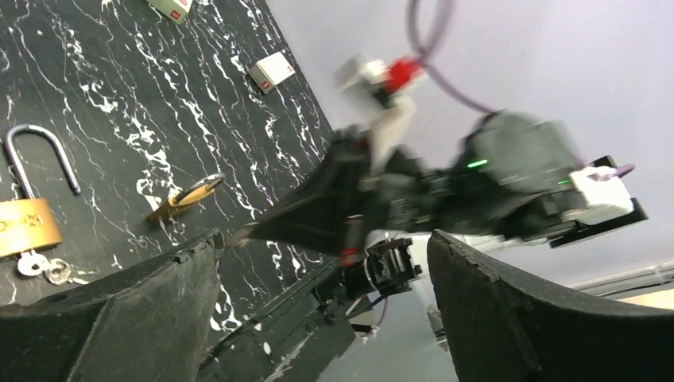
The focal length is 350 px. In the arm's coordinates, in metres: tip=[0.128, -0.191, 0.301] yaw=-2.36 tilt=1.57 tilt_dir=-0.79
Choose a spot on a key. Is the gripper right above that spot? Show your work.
Key: pixel (33, 263)
Spot straight below the gripper: (68, 354)
Offset right in the picture: about -0.058 m
Offset up in the picture: about 0.061 m
Picture right, in the arm's axes = (cos(yaw), sin(yaw)) = (cos(-2.36), sin(-2.36)) = (-0.710, -0.704)
Picture up, in the arm's axes = (-sin(yaw), cos(yaw)) = (0.704, -0.710)
Move = offset right * picture right + offset up * picture up = -0.058 * (-0.710, -0.704) + 0.061 * (0.704, -0.710) = (0.084, -0.002) m
Goal = tip + move = (0.128, -0.191) + (0.084, -0.002) = (0.212, -0.193) m
Distance to move = sqrt(0.084^2 + (-0.002)^2) = 0.084 m
Lined up (within 0.02 m)? 0.084 >= 0.02, so no
